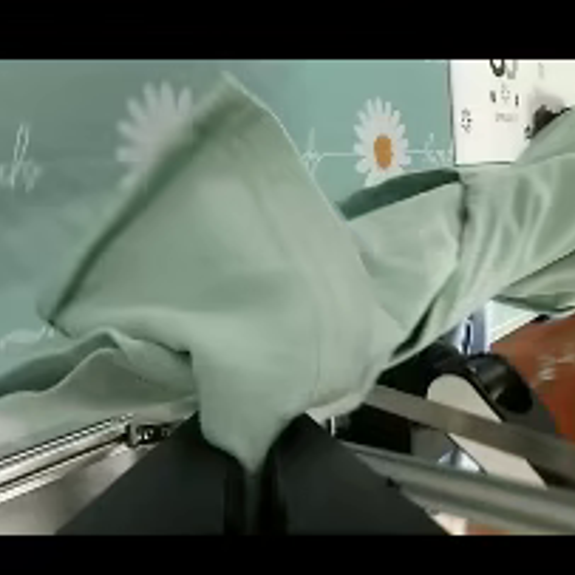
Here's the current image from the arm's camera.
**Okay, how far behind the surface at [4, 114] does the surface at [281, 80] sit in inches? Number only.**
8.7

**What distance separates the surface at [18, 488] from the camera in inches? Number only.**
16.2

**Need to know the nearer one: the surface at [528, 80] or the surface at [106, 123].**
surface at [106, 123]

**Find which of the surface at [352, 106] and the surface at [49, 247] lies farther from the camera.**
surface at [352, 106]

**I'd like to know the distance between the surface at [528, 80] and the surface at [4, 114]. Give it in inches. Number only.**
37.9

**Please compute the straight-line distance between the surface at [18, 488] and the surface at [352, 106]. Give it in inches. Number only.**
20.4

